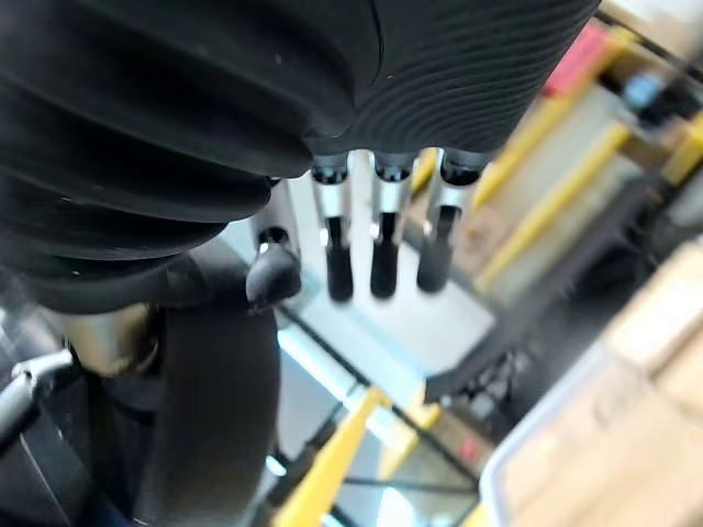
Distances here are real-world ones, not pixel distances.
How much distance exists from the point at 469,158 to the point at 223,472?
0.178 metres

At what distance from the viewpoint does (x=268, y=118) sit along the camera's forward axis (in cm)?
5.4

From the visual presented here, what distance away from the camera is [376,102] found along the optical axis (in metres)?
0.073

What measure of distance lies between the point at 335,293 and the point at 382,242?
34 mm

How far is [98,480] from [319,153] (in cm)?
19.6

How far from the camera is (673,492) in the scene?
0.894 feet

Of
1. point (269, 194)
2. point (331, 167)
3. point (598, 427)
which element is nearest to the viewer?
point (269, 194)

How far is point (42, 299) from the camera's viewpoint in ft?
0.354

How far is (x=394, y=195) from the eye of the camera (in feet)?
0.415

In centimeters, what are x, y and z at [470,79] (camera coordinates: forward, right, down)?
(6.7, 2.5, -4.1)

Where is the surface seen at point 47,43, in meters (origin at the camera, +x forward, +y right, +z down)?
(0.035, -0.033, -0.026)

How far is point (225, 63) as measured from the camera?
43mm

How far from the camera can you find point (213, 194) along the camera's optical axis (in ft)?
0.198

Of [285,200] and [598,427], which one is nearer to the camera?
[285,200]

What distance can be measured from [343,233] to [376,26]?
8.4 cm

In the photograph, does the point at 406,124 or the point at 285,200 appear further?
the point at 285,200

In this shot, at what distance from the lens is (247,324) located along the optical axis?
0.541ft

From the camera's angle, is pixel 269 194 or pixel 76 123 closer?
pixel 76 123

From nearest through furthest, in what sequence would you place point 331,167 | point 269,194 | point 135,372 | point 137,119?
1. point 137,119
2. point 269,194
3. point 331,167
4. point 135,372

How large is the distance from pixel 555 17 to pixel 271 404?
175 mm

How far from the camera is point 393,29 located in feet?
0.180

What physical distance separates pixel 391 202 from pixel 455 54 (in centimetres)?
6.9

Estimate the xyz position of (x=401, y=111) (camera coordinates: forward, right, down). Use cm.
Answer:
(7.6, 1.3, -3.9)
